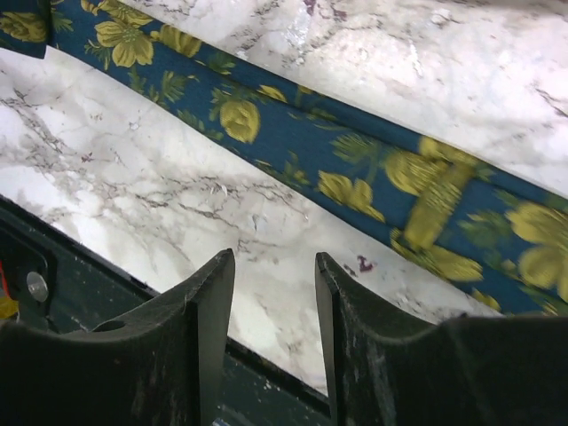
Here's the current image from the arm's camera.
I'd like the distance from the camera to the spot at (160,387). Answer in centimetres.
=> The estimated depth of the spot at (160,387) from the camera is 7cm.
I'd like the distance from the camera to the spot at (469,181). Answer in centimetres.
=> The estimated depth of the spot at (469,181) from the camera is 15cm.
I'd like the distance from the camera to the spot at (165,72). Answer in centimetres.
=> The estimated depth of the spot at (165,72) from the camera is 20cm.
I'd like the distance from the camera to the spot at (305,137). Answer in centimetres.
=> The estimated depth of the spot at (305,137) from the camera is 17cm.
